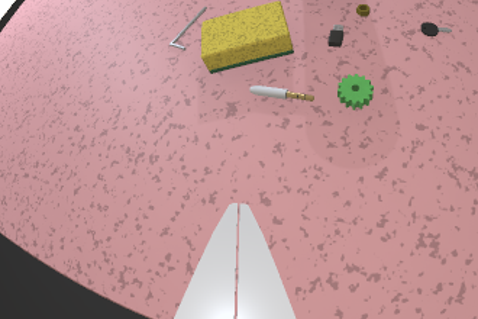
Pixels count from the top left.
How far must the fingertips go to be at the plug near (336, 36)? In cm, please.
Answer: 29.1
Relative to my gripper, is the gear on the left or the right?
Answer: right
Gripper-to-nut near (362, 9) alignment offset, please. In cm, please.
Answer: 15.8 right and 8.2 up
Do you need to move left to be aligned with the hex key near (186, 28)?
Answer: yes
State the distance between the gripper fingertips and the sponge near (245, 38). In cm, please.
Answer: 27.0
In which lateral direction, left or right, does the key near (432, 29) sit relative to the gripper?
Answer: right
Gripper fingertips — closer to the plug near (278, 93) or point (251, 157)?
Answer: point (251, 157)
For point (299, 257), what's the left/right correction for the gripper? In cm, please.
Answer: 4.9 right
